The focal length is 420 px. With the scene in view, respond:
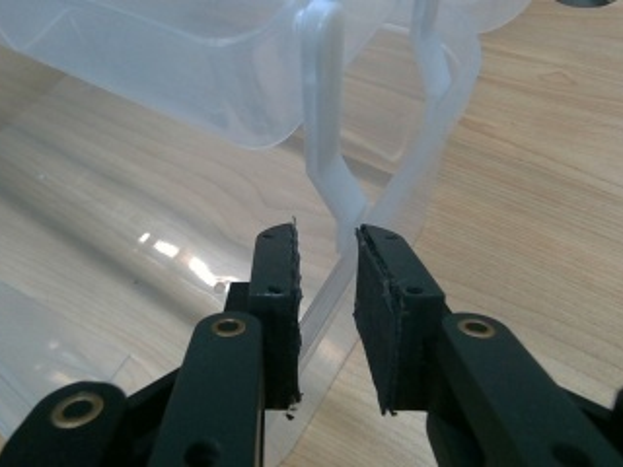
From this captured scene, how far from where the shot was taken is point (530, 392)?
0.057 metres

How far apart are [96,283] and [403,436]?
0.177m

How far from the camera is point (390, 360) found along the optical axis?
0.256ft

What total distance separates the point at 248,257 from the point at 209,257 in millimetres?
22

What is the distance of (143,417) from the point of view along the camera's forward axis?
0.062m

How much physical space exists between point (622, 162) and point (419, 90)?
0.393 ft

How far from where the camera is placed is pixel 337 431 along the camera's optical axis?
18.2 cm

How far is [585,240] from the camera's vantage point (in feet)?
0.703

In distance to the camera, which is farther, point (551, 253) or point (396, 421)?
point (551, 253)

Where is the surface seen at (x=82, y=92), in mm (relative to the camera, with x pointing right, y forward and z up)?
(-179, 320, 110)

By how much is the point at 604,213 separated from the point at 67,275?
291 mm

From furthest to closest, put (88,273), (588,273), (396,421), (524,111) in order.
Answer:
(524,111)
(88,273)
(588,273)
(396,421)

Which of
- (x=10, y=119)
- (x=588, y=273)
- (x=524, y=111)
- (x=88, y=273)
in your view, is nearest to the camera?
(x=588, y=273)

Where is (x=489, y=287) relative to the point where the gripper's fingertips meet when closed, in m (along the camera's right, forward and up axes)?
(0.082, 0.095, -0.019)

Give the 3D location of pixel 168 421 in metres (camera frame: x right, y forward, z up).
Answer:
(-0.017, 0.050, -0.023)

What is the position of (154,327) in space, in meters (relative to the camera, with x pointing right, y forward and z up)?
(-0.080, 0.213, -0.048)

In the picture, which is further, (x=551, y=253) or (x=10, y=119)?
(x=10, y=119)

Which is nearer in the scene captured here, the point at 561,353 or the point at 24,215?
the point at 561,353

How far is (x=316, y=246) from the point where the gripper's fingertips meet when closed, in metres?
0.115

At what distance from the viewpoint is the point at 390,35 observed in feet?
1.025

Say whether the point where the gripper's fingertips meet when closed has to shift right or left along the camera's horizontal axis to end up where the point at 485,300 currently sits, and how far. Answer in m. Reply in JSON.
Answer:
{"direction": "right", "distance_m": 0.079}

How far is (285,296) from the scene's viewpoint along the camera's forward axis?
76 millimetres

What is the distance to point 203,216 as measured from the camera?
0.245 metres

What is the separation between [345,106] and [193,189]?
0.113m

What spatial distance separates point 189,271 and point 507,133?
19.9 centimetres

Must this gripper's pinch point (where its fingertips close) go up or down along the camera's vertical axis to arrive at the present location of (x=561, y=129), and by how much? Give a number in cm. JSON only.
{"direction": "up", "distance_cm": 6.6}

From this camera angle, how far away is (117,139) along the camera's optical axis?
0.288 metres
